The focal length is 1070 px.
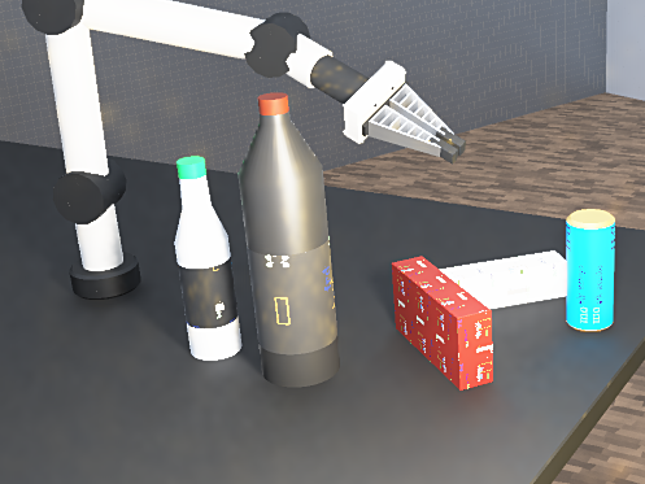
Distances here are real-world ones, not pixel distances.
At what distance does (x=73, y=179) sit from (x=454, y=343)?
0.55m

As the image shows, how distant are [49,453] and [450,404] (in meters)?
0.41

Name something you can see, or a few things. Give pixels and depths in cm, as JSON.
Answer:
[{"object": "box", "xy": [443, 322], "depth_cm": 112.7}, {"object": "can", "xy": [591, 270], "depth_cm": 118.4}, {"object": "bottle", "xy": [205, 269], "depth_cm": 119.4}]

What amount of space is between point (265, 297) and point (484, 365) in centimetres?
24.1

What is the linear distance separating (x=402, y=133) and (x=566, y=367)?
343mm

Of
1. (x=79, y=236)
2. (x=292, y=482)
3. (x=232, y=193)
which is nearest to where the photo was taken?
(x=292, y=482)

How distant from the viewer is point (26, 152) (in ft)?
6.95

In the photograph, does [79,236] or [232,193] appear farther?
[232,193]

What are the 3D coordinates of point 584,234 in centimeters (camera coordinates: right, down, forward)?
(28.8, -0.9, 117.1)

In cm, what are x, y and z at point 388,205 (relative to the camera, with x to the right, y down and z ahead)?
(10.3, -5.6, 166.5)

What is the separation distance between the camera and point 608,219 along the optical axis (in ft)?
3.85

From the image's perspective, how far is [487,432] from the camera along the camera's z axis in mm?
1043

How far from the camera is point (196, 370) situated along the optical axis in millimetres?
1216

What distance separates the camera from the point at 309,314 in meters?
1.13

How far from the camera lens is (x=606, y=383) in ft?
3.64

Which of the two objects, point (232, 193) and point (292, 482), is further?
point (232, 193)

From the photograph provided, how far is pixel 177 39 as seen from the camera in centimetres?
133.9

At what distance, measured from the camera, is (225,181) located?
184.8 cm
